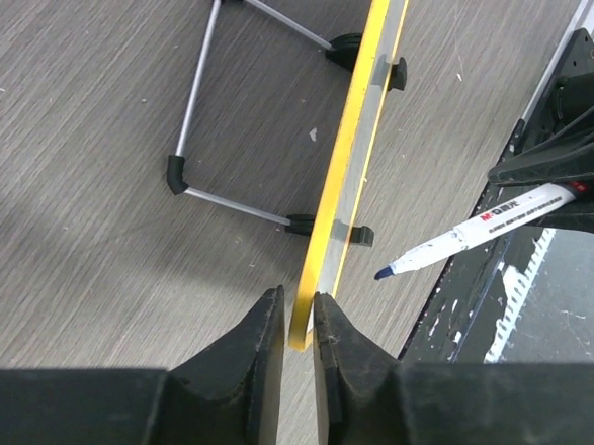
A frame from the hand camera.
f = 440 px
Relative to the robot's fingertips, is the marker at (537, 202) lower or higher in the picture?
In the picture, the marker at (537, 202) appears higher than the robot's fingertips.
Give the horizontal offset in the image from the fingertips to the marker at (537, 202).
Just about 90 mm to the right.
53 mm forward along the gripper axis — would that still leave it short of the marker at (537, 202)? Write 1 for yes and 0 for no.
0
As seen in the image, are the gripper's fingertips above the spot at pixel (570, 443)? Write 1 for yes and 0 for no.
1.
